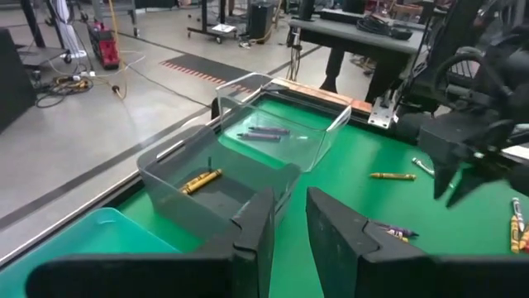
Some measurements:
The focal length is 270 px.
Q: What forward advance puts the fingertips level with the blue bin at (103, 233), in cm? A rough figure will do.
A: ~16 cm
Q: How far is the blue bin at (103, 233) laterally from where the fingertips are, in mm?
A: Left by 200 mm
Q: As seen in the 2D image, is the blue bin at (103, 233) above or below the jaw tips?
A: Below
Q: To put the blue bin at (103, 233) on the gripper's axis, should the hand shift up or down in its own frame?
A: Down
